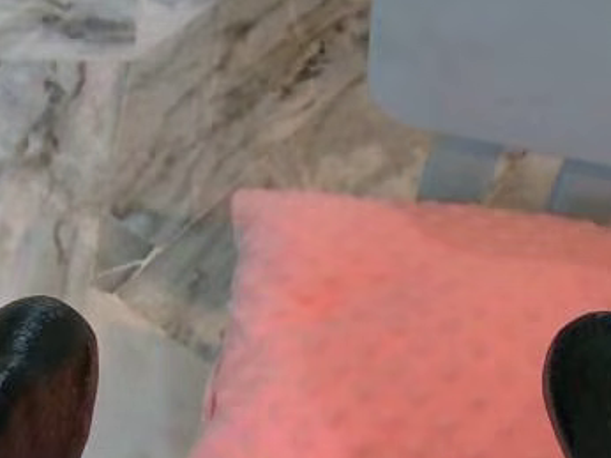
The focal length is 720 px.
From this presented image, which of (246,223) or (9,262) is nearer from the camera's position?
(246,223)

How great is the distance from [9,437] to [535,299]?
37.6cm

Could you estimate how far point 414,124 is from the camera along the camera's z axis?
19.72 inches

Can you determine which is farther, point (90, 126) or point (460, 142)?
point (90, 126)

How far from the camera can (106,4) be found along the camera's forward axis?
1.322 meters

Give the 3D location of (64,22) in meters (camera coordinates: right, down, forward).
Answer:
(-0.425, -0.363, 1.283)

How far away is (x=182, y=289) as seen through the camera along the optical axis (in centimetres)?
95.6

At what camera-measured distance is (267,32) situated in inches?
51.23

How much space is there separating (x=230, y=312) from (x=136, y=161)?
692 millimetres

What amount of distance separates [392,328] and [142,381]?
545mm

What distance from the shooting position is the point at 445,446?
14.10 inches

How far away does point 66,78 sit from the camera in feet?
3.914

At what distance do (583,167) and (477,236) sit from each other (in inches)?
4.35

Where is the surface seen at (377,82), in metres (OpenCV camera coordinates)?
(0.047, -0.096, 0.486)

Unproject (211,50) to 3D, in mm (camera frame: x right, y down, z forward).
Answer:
(-163, -306, 1263)

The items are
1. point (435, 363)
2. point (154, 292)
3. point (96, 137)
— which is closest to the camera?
point (435, 363)

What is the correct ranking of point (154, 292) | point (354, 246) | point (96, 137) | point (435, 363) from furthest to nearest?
point (96, 137) > point (154, 292) > point (354, 246) > point (435, 363)

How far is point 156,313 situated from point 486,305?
23.73 inches

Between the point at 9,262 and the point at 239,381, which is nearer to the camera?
the point at 239,381

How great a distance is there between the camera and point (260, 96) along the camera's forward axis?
119.9 cm

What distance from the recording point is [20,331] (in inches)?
3.51

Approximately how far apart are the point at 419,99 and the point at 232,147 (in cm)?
66.3

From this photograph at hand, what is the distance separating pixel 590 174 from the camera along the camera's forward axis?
0.509m
